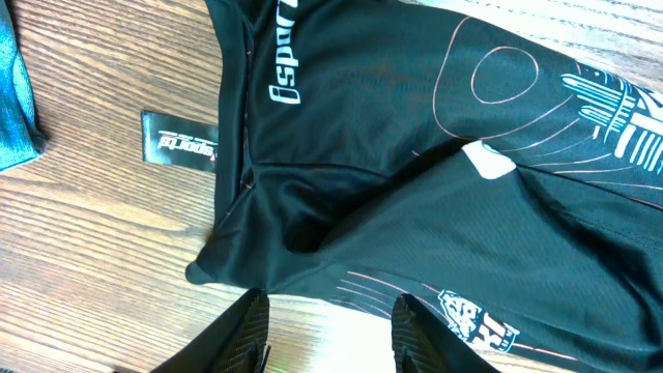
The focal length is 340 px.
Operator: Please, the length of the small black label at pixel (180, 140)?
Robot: Roughly 4.4 centimeters
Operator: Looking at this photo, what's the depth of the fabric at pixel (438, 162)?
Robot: Roughly 16.8 centimeters
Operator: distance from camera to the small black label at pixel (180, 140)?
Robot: Roughly 19.0 centimeters
